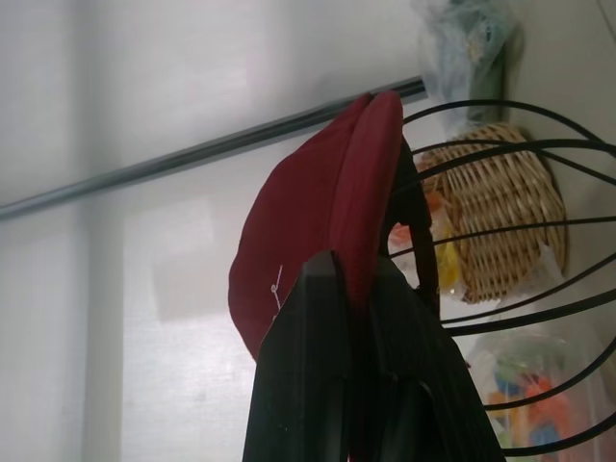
Compare the surface at <458, 372> with the red brim near <372, 182>: which one is closer to the camera? Answer: The surface at <458, 372>
Need the farther of the surface at <352, 197> and the surface at <565, 151> from the camera. Answer: The surface at <565, 151>
Depth reading at the surface at <515, 176>? Answer: Roughly 375 millimeters
